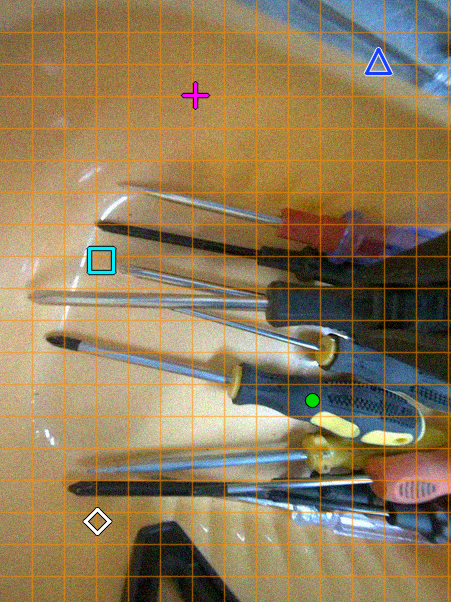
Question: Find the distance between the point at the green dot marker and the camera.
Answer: roughly 10.5 centimeters

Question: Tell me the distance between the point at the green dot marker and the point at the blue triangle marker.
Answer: roughly 16.3 centimeters

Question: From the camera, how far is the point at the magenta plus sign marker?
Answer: roughly 6.9 centimeters

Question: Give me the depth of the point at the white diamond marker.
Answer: roughly 9.3 centimeters

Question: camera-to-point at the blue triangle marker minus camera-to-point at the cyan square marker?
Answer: roughly 2.1 centimeters

